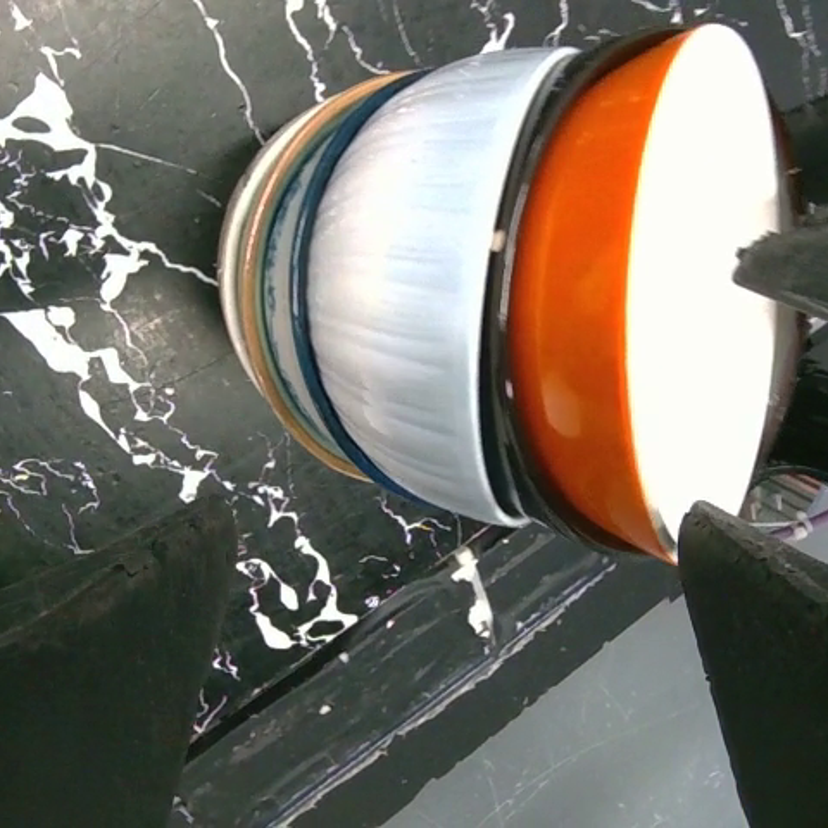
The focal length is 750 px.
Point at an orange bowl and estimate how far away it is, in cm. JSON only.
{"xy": [644, 340], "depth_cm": 13.6}
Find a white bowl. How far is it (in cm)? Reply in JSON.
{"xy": [411, 199], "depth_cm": 14.9}
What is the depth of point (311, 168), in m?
0.178
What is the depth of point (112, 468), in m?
0.273
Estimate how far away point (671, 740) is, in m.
0.540
